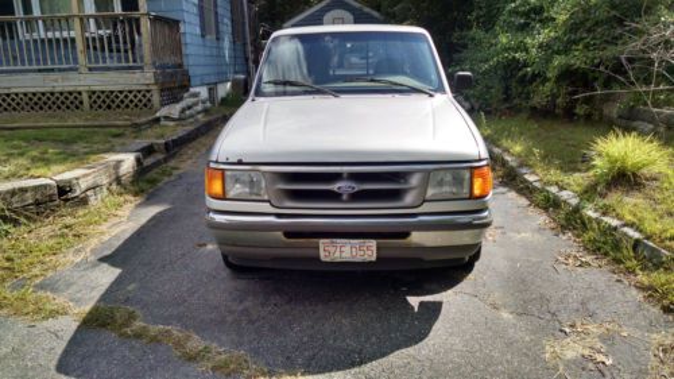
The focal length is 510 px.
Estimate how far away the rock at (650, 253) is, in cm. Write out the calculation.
Opposite edges: (635, 242), (668, 260)
Actual size ≈ 26.4 cm
Size in the image = √((668 - 635)² + (260 - 242)²) = 38 px
Distance from the camera = focal length · actual size / size in the image = 510 · 26.4 / 38 = 354.3 cm
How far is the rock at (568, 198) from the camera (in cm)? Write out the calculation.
Opposite edges: (560, 191), (580, 204)
Actual size ≈ 22.3 cm
Size in the image = √((580 - 560)² + (204 - 191)²) = 24 px
Distance from the camera = focal length · actual size / size in the image = 510 · 22.3 / 24 = 473.9 cm
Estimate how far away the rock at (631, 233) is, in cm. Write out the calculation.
Opposite edges: (621, 227), (642, 238)
Actual size ≈ 17.6 cm
Size in the image = √((642 - 621)² + (238 - 227)²) = 24 px
Distance from the camera = focal length · actual size / size in the image = 510 · 17.6 / 24 = 374.0 cm
